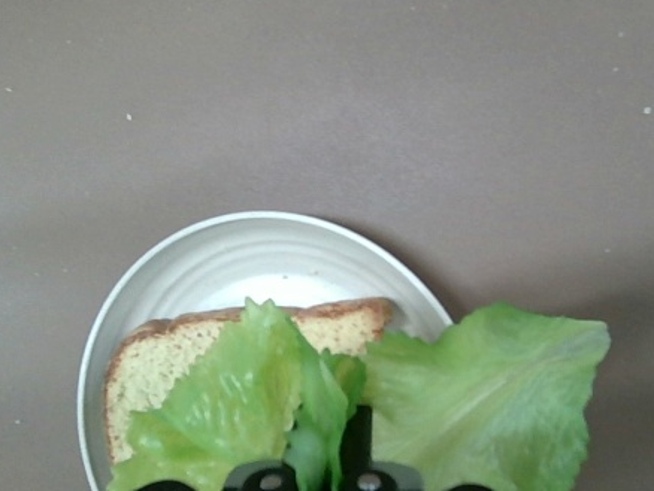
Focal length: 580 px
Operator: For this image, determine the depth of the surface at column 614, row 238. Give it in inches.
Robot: It's about 9.5in away.
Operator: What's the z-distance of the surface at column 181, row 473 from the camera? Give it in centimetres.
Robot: Its depth is about 14.7cm.
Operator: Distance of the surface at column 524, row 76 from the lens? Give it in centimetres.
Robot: Roughly 24.9cm.
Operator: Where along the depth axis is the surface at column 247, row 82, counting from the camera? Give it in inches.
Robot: Estimated at 11.5in.
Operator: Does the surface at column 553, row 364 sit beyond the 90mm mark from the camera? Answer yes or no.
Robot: Yes
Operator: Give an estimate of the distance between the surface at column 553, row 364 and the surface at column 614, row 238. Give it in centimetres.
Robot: Somewhere around 11.4cm.
